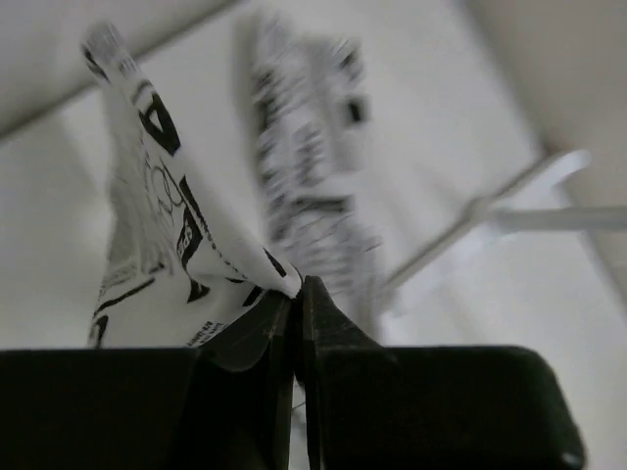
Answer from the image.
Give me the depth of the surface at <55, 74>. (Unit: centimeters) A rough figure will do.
28 cm.
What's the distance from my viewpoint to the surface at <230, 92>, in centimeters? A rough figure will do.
35 cm.
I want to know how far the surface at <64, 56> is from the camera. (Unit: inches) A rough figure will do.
11 in.
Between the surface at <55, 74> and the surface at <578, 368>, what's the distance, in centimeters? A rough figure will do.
70 cm.
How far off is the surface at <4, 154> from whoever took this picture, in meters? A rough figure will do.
0.28 m.
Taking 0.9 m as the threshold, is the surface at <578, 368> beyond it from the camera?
No.
